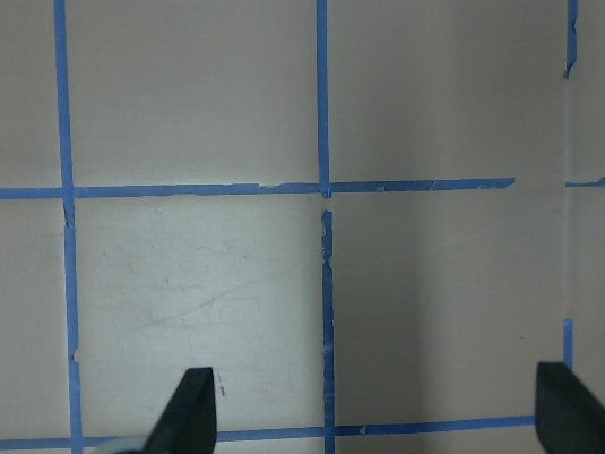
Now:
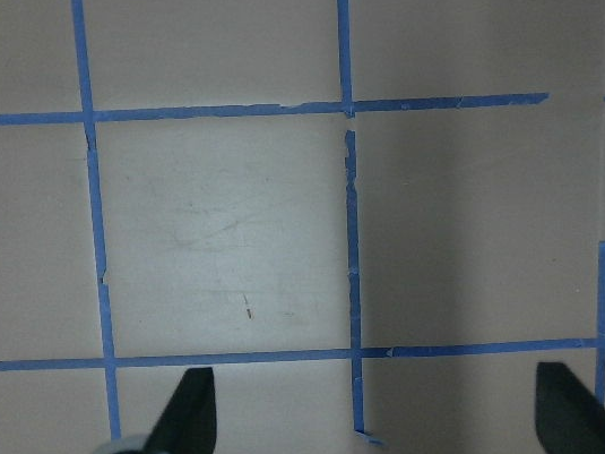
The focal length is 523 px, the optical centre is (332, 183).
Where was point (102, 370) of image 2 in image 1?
[68, 451]
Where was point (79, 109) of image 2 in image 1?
[59, 185]
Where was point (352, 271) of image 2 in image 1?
[326, 348]
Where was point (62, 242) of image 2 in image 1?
[34, 318]
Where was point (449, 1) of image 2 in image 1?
[422, 91]
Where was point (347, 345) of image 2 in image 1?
[321, 423]
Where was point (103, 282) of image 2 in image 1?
[74, 359]
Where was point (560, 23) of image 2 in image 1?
[524, 114]
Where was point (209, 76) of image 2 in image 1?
[191, 156]
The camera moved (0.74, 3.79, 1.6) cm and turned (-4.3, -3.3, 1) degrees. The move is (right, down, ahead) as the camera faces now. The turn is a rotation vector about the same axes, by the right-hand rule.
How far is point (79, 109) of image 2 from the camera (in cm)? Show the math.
Match in image 1: (59, 185)
Lens distortion: small
Without the rotation = (59, 185) rotated by (4.3, 3.3, -1) degrees = (95, 151)
Parallax in y = 151 - 109 = 42 px
Pixels from centre = 151 - 183 = -32 px
Depth = (focal length · move down - pixels from centre · move ahead) / parallax = (523 · 3.79 - (-32) · 1.6) / 42 = (1982.17 - (-51.2)) / 42 = 2033.37 / 42 = 48.4 cm
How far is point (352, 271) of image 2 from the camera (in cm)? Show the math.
Match in image 1: (326, 348)
Lens distortion: small
Without the rotation = (326, 348) rotated by (4.3, 3.3, -1) degrees = (358, 306)
Parallax in y = 306 - 271 = 35 px
Pixels from centre = 306 - 183 = 123 px
Depth = (focal length · move down - pixels from centre · move ahead) / parallax = (523 · 3.79 - 123 · 1.6) / 35 = (1982.17 - 196.8) / 35 = 1785.37 / 35 = 51.0 cm
